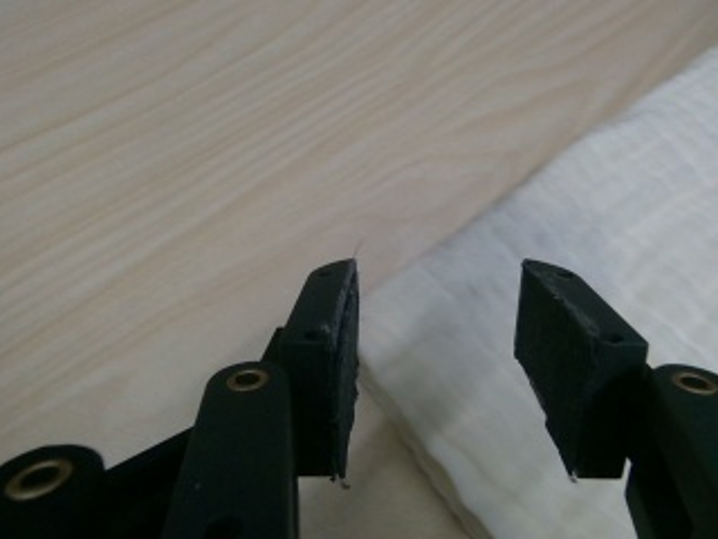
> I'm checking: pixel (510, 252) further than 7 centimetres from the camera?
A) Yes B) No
A)
